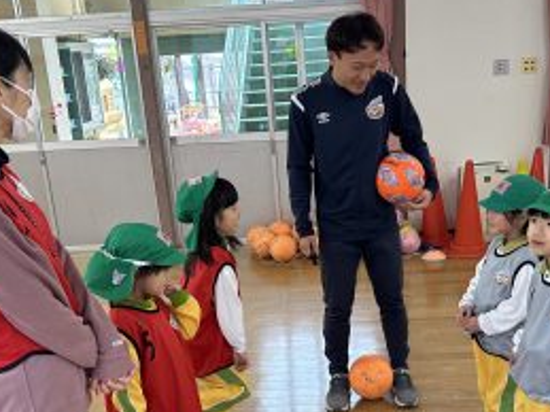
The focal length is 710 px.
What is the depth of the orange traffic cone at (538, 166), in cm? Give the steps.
Endpoints: (538, 145), (538, 181)
Real size ~ 30.5 cm
Apparent size = 181 - 145 = 36 px
Distance = focal length * real size / apparent size = 710 * 30.5 / 36 = 601.5 cm
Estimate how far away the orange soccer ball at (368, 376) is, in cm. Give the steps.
Endpoints: (370, 353), (370, 400)
Real size ~ 21.8 cm
Apparent size = 400 - 353 = 47 px
Distance = focal length * real size / apparent size = 710 * 21.8 / 47 = 329.3 cm
